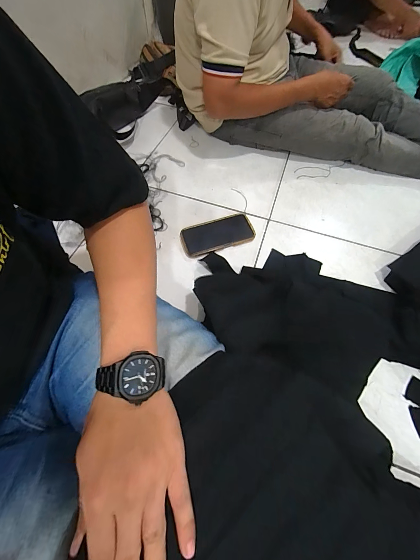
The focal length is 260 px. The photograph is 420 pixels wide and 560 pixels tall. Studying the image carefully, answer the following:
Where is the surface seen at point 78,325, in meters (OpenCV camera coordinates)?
(-0.166, 0.048, 0.351)

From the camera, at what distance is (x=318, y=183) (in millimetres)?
670

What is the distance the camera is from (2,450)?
31.8cm

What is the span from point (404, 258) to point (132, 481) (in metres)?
0.58

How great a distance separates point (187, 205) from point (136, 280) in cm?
41.6

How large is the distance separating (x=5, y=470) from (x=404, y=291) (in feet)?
2.16

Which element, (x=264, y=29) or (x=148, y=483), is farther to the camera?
(x=264, y=29)

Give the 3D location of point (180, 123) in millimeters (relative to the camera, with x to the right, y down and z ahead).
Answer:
(-98, -532, 780)

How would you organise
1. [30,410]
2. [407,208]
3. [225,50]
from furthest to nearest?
1. [407,208]
2. [225,50]
3. [30,410]

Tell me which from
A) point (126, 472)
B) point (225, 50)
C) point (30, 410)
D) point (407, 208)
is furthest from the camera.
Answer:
point (407, 208)

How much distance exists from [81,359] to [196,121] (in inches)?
28.96

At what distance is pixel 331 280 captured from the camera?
0.55 m

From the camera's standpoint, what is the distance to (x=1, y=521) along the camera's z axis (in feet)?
0.96

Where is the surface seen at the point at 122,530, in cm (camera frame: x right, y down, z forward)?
(-6.5, 18.1, 23.7)

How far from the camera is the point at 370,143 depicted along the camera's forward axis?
1.962ft

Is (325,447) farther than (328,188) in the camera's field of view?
No

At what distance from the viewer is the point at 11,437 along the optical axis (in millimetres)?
326

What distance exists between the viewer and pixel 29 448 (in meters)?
0.33

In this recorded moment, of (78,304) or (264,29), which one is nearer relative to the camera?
(78,304)

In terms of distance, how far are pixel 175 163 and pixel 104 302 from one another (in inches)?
22.37

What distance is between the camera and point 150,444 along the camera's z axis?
0.25 meters

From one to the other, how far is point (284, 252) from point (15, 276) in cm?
48.9

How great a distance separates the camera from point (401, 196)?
0.65m
